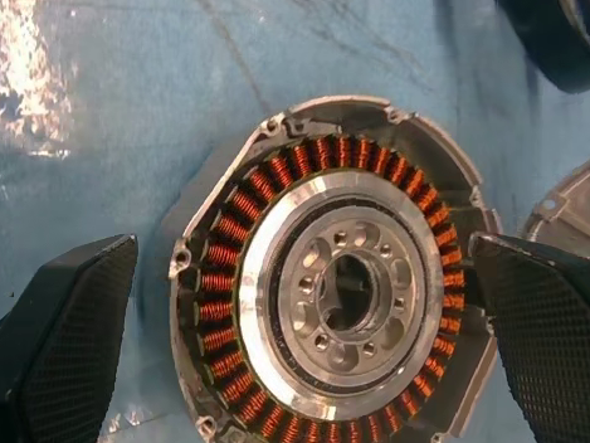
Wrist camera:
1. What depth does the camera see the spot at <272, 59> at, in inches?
Close to 5.4 inches.
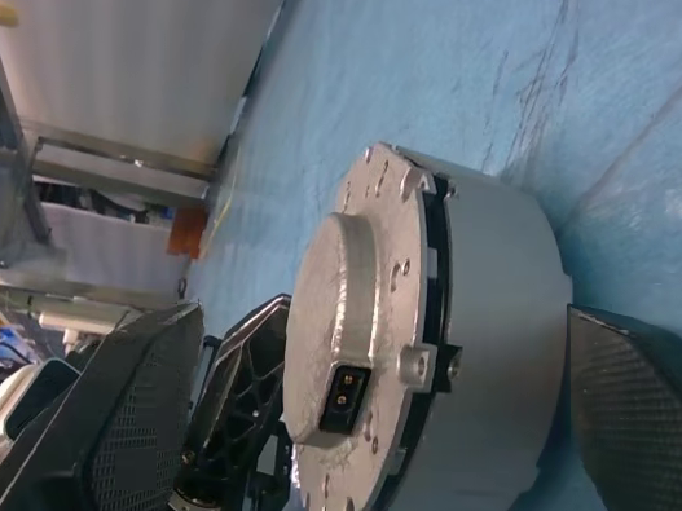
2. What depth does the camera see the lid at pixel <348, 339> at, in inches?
Close to 3.9 inches.
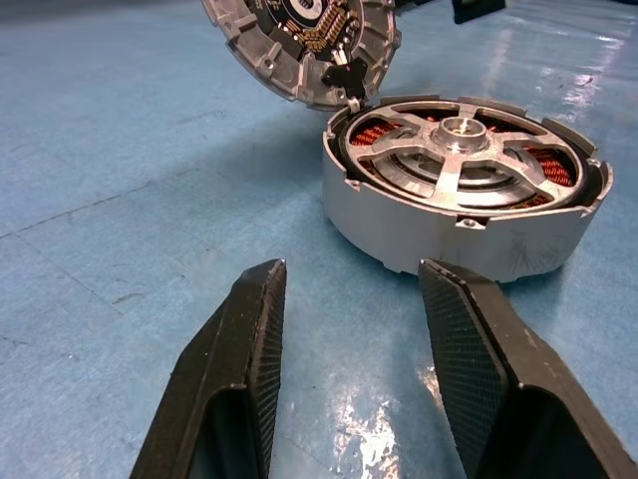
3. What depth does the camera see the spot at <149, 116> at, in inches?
Close to 8.7 inches.
